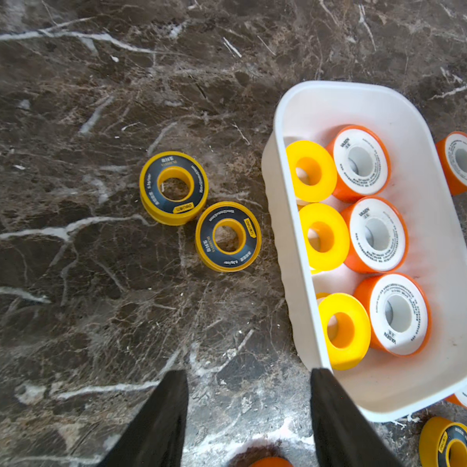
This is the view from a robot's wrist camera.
**Question:** To find the adjacent orange spool at x=461, y=154 in a copy of this photo rotated 180 degrees, should you look on the right or left? Format: JSON
**Answer:** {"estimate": "left"}

**Question:** A tool is carried from the adjacent orange spool at x=461, y=154 straight over to the plain yellow plastic tape spool at x=308, y=158. Does it head left or right in the picture? Format: JSON
**Answer:** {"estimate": "left"}

**Question:** A stop to keep the plain yellow plastic tape spool at x=308, y=158 from being shoved away by the gripper should go on which side of the plain yellow plastic tape spool at x=308, y=158, right or left, in the camera's view? Format: JSON
**Answer:** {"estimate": "right"}

